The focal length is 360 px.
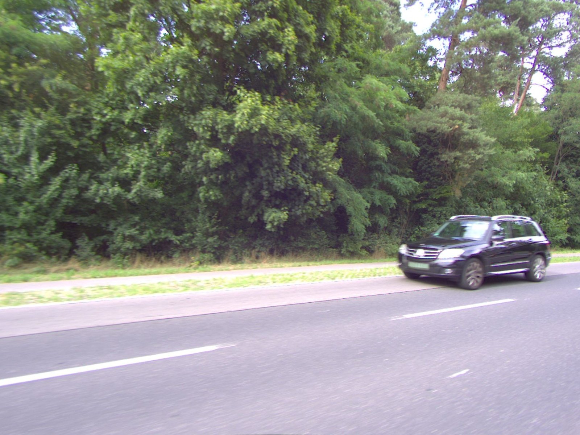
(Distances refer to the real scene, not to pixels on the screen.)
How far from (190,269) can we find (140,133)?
5.39 meters

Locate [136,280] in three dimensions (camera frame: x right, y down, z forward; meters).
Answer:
(-3.85, 1.50, 8.78)

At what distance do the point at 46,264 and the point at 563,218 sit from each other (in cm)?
3315

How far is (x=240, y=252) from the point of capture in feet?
47.0

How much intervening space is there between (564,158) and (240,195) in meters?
31.8

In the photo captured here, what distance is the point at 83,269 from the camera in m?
10.9

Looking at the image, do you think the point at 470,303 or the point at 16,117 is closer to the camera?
the point at 470,303

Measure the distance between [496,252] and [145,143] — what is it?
1137 cm

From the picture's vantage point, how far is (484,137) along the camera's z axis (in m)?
18.5

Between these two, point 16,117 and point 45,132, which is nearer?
point 45,132

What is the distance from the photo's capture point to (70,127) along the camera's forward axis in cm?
1201

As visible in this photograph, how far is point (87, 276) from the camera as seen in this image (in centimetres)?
944

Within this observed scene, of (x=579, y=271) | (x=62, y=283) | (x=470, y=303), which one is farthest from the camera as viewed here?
(x=579, y=271)

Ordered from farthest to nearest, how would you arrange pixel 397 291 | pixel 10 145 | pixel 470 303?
pixel 10 145
pixel 397 291
pixel 470 303

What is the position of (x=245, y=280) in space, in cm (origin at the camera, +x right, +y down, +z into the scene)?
(-105, 142, 835)

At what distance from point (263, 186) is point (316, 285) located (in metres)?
5.62

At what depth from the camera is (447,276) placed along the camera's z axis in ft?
32.0

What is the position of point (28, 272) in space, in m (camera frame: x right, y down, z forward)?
(-7.72, 1.56, 10.19)

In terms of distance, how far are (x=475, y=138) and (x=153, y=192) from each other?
1525 cm

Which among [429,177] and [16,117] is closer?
[16,117]

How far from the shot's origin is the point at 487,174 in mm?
22328

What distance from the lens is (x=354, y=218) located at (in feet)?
52.2

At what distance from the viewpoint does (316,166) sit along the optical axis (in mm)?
13458
